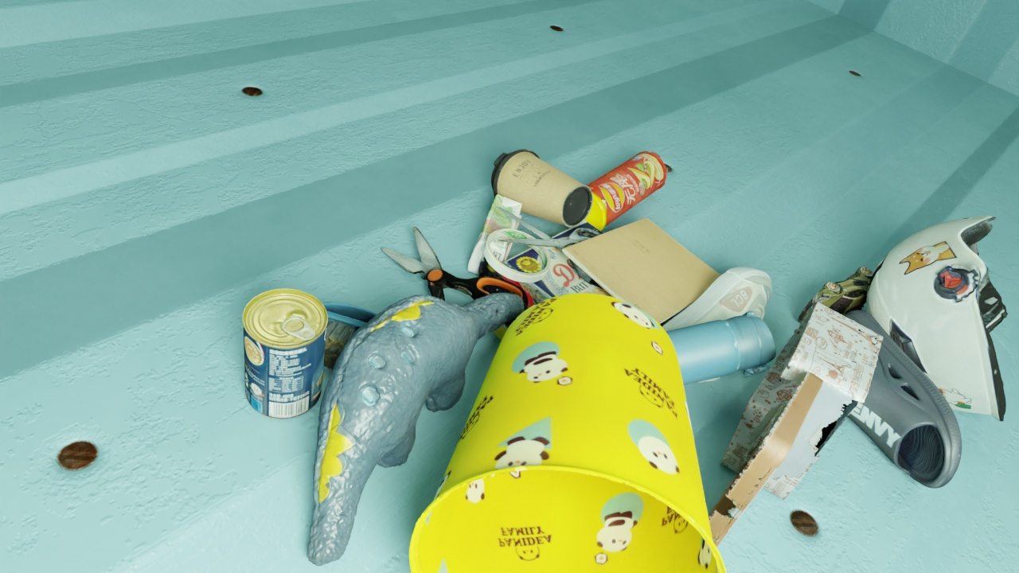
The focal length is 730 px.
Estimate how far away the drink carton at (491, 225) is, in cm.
98.1
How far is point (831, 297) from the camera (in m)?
1.02
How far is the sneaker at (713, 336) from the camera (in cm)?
92.0
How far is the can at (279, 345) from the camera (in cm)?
70.4
